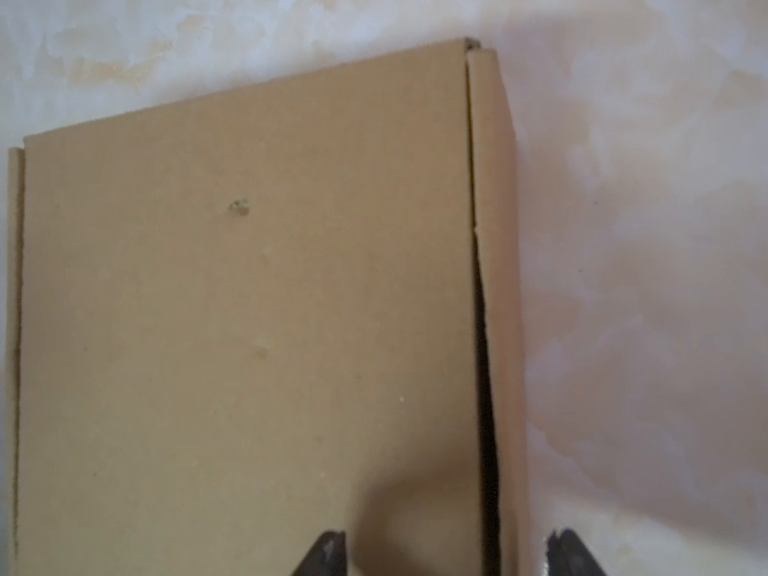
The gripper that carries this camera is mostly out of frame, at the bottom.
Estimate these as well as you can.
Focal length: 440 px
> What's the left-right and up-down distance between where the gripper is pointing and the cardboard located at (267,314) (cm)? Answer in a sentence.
The gripper is lined up with the cardboard once it moves 4.2 cm to the left and 3.7 cm up.
